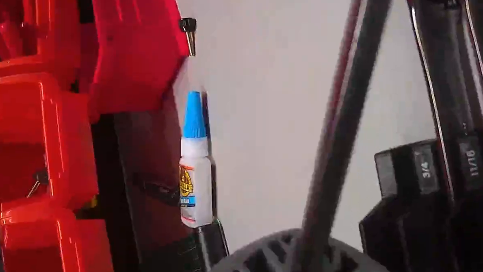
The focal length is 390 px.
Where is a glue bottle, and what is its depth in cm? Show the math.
Location: (194, 164)
Edges: (193, 90), (197, 227)
Size in the image = √((197 - 193)² + (227 - 90)²) = 137 px
True size ≈ 10.8 cm
Depth = focal length × true size / size in the image = 390 × 10.8 / 137 = 30.7 cm
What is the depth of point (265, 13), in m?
0.25
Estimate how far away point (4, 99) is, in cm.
28.3
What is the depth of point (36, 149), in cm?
38.6
